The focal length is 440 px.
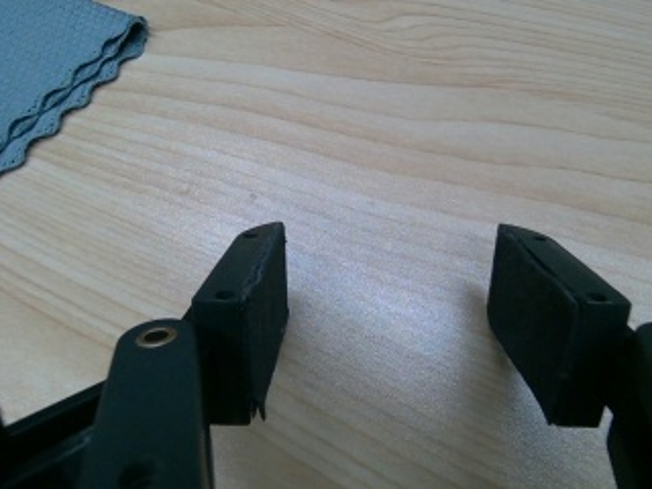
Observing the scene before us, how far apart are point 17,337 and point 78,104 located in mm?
77

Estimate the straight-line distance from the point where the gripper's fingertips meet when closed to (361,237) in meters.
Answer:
0.012

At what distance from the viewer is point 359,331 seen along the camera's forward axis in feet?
0.344

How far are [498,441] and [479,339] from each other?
0.073ft

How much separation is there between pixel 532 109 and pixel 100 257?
5.33 inches

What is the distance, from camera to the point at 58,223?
0.410 feet

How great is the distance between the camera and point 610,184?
12.3 cm

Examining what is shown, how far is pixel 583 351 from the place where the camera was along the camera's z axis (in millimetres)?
65

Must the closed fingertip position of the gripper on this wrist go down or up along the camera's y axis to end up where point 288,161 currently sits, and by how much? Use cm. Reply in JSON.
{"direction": "up", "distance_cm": 3.1}

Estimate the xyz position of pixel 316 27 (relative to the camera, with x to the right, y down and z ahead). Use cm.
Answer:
(-0.3, -8.0, 16.3)

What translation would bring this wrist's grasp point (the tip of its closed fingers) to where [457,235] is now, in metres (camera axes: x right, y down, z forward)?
(0.019, -0.009, 0.005)

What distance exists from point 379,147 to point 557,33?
0.087 m

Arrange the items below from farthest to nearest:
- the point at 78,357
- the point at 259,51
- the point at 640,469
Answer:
1. the point at 259,51
2. the point at 78,357
3. the point at 640,469

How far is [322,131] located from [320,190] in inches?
0.89

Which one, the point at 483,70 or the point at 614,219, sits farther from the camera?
the point at 483,70

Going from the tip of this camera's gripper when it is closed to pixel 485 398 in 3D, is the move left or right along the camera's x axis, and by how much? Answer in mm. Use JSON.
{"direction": "right", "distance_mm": 19}

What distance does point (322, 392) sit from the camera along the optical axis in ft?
0.323

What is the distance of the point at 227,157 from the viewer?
13.4 cm

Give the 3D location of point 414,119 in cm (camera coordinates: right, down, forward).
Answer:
(2.8, -4.0, 13.8)

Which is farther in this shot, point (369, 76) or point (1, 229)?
point (369, 76)

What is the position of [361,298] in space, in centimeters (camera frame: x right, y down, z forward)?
(0.9, 1.3, 10.9)

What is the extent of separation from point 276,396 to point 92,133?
0.101m

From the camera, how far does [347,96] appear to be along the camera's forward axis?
0.145 metres

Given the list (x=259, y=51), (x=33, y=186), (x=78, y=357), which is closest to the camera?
(x=78, y=357)

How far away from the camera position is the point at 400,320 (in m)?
0.106

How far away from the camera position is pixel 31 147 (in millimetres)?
139
